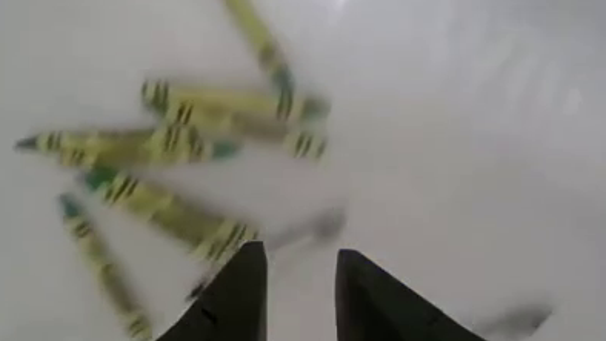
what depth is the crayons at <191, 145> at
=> 249 millimeters
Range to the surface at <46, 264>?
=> 259 millimeters
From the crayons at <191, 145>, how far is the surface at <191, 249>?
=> 57 millimeters
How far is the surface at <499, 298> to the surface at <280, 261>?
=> 119 millimeters
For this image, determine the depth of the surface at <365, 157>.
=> 259 millimeters
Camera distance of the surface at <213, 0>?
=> 240 millimeters
